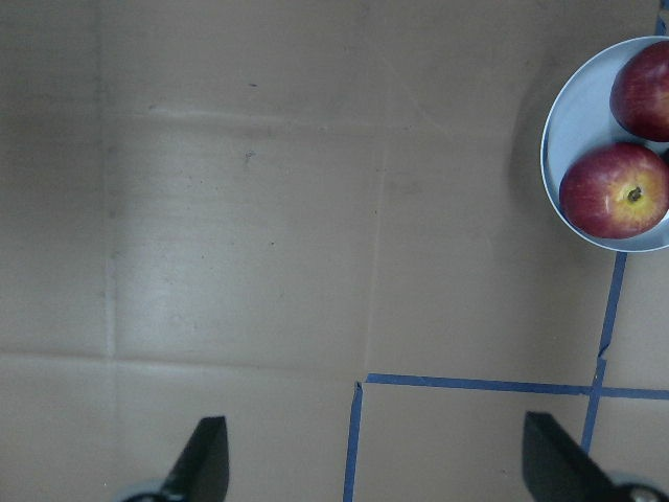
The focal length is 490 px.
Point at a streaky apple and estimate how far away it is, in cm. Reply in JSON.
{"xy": [614, 190], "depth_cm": 37.6}
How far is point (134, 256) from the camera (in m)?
0.454
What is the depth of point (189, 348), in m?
0.472
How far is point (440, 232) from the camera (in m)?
0.452
